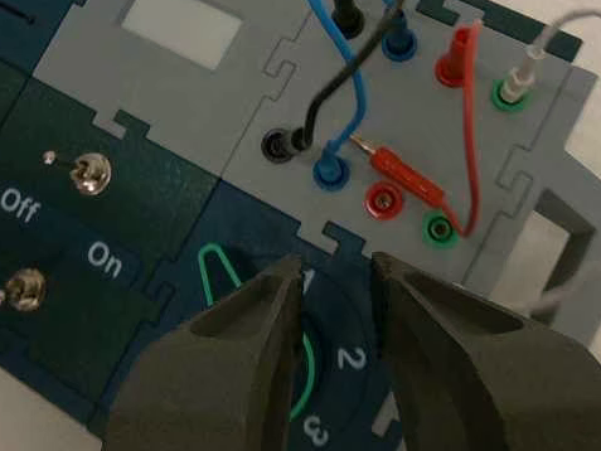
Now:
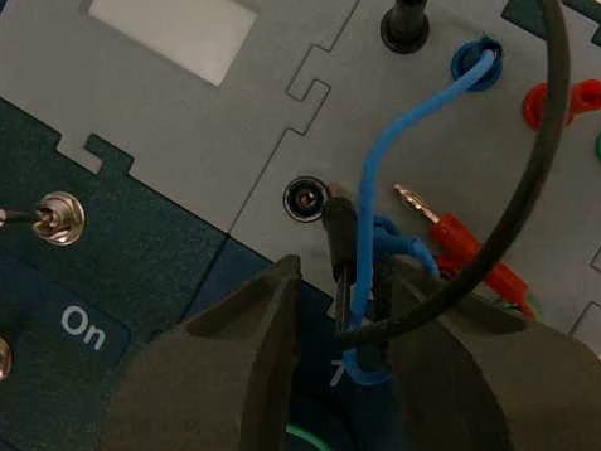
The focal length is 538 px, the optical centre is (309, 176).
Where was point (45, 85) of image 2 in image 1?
[87, 76]
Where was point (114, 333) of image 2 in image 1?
[128, 262]
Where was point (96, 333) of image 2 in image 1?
[115, 263]
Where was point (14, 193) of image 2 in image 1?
[58, 156]
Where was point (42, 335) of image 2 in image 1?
[71, 268]
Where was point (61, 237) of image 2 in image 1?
[92, 186]
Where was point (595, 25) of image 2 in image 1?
[481, 13]
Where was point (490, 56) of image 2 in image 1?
[406, 33]
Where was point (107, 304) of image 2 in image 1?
[125, 239]
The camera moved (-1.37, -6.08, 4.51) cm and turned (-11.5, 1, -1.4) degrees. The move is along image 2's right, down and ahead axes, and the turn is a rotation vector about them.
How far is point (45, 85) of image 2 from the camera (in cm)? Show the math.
Same point in image 1: (87, 76)
Lens distortion: small
With the camera's turn undone = (87, 76) rotated by (11.5, -1, 1.4) degrees = (66, -49)
Parallax in y = -49 - 85 = -134 px
Pixels from centre = -49 - 176 = -225 px
Depth = (focal length * move down - pixels from centre * move ahead) / parallax = (538 * (-6.08) - (-225) * 4.51) / (-134) = (-3271.04 - (-1014.75)) / (-134) = -2256.29 / (-134) = 16.8 cm
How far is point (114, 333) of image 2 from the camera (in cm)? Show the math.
Same point in image 1: (128, 262)
Lens distortion: small
With the camera's turn undone = (128, 262) rotated by (11.5, -1, 1.4) degrees = (119, 149)
Parallax in y = 149 - 333 = -184 px
Pixels from centre = 149 - 176 = -27 px
Depth = (focal length * move down - pixels from centre * move ahead) / parallax = (538 * (-6.08) - (-27) * 4.51) / (-184) = (-3271.04 - (-121.77)) / (-184) = -3149.27 / (-184) = 17.1 cm
